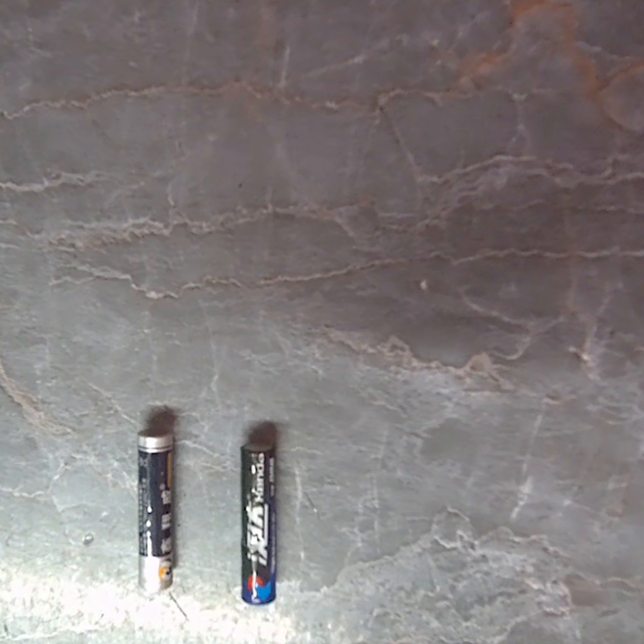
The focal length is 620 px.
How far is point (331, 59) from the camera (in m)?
0.158
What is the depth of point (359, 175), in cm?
16.2
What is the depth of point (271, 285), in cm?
16.8
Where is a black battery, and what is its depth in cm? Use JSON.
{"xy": [257, 454], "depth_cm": 16.9}
